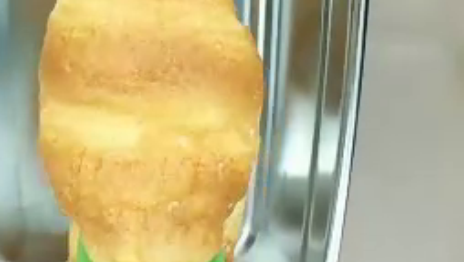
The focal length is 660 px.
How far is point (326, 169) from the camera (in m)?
0.200
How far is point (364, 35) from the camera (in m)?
0.181
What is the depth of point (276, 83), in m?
0.226
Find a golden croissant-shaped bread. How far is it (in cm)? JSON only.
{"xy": [152, 76], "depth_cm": 11.1}
